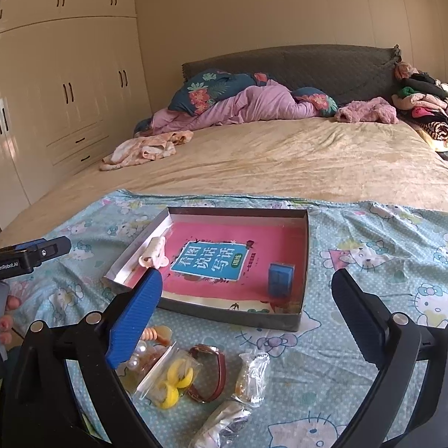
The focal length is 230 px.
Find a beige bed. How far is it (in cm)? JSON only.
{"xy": [285, 158], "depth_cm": 76.8}
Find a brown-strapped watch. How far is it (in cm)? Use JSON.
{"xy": [211, 370], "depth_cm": 21.4}
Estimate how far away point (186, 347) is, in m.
0.24
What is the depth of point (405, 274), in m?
0.27
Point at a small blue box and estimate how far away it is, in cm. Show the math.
Pixel: (279, 279)
Edges: (268, 279), (292, 282)
Span in pixels = √((292 − 268)² + (282 − 279)²) = 24 px
Real span ≈ 3.1 cm
Distance from the camera = focal length × real span / span in pixels = 230 × 3.1 / 24 = 29.7 cm
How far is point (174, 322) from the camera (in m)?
0.27
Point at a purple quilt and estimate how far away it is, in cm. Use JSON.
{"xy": [248, 107], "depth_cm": 142.6}
